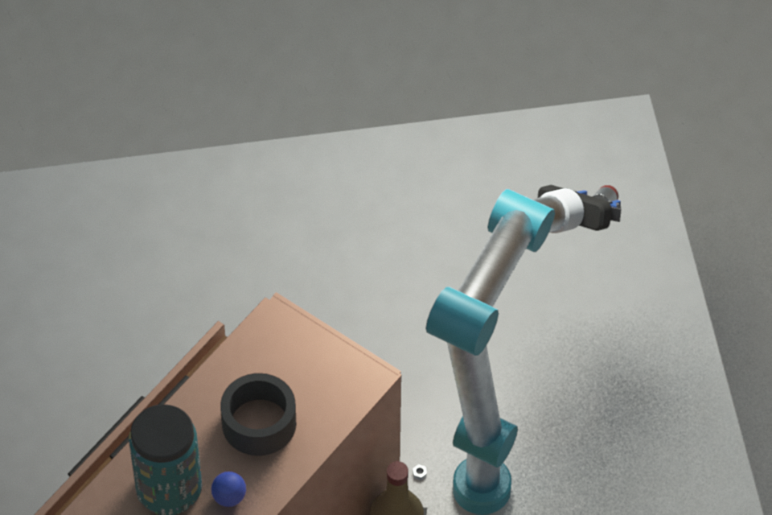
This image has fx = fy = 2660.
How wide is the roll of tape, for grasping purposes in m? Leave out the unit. 0.10
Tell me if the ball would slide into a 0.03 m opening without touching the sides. nope
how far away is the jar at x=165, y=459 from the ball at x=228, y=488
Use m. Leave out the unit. 0.12
